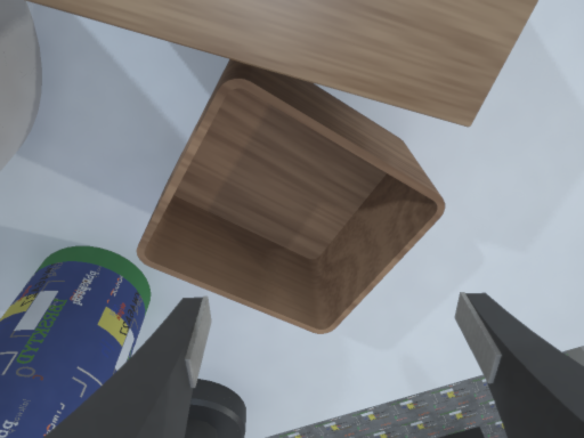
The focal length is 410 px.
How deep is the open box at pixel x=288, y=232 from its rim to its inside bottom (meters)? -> 0.057 m
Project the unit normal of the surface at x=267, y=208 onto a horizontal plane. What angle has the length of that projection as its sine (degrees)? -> 0°
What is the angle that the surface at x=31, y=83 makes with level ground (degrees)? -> 83°
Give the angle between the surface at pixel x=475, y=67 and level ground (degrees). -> 0°
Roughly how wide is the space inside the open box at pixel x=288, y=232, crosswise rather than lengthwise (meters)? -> 0.087 m
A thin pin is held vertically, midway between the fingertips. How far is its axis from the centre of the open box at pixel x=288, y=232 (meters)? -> 0.021 m
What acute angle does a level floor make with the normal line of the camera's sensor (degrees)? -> 57°
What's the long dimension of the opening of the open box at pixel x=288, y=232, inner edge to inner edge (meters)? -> 0.097 m
